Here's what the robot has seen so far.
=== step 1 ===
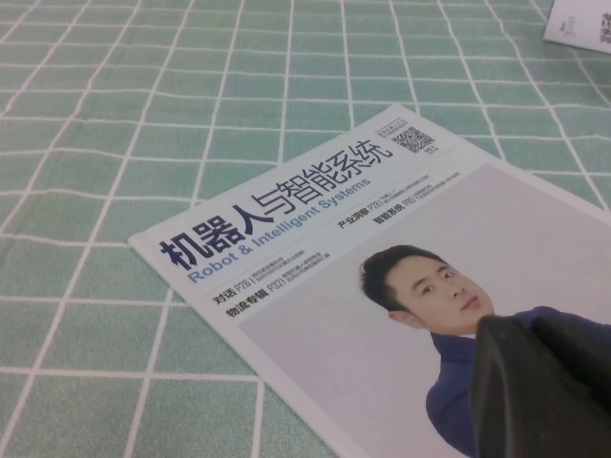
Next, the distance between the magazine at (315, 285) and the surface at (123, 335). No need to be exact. ~0.09 meters
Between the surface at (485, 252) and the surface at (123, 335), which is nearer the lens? the surface at (123, 335)
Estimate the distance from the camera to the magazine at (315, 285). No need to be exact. ~0.29 meters
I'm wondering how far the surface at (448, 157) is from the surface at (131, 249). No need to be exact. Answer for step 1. ~0.21 meters
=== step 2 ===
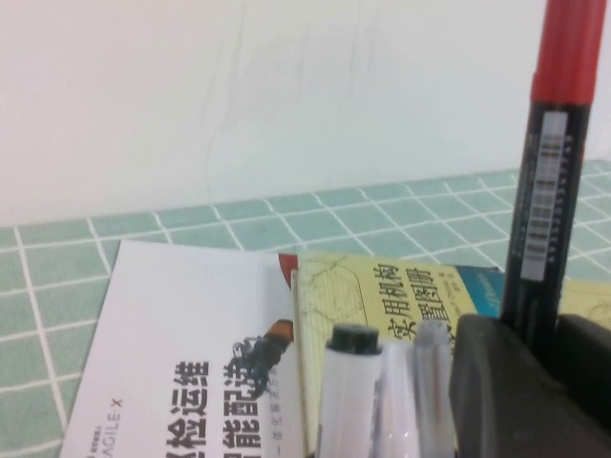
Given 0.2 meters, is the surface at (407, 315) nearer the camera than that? no
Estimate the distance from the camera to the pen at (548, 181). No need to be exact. ~0.10 meters
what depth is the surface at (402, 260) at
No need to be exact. ~0.39 meters
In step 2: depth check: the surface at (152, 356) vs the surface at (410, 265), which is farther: the surface at (410, 265)
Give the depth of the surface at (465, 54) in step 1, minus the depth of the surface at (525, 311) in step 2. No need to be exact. 0.39 meters
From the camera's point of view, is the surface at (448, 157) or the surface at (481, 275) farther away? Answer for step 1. the surface at (448, 157)
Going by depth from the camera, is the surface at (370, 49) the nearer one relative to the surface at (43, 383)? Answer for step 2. no
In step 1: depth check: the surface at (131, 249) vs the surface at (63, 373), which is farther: the surface at (131, 249)
